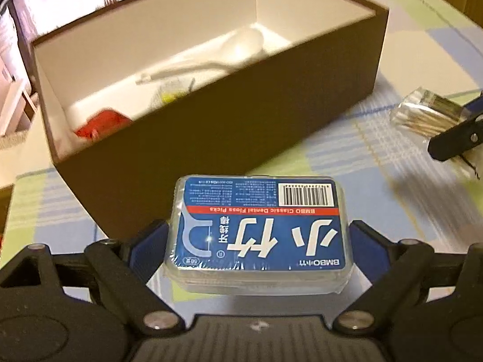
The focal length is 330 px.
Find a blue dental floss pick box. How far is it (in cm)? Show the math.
Location: (260, 225)
Edges: (259, 294), (260, 175)
Apparent span = √((260 - 259)² + (294 - 175)²) = 119 px
Physical span ≈ 5.5 cm
Distance = focal length · physical span / apparent span = 330 · 5.5 / 119 = 15.3 cm
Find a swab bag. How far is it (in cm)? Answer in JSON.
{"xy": [427, 114], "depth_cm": 20.9}
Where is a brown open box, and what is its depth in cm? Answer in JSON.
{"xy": [248, 109], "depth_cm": 27.3}
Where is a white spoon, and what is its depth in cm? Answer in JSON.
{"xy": [221, 51], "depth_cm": 45.6}
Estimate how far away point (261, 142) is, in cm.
31.2
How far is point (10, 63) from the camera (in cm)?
116.8
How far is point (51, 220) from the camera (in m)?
0.293
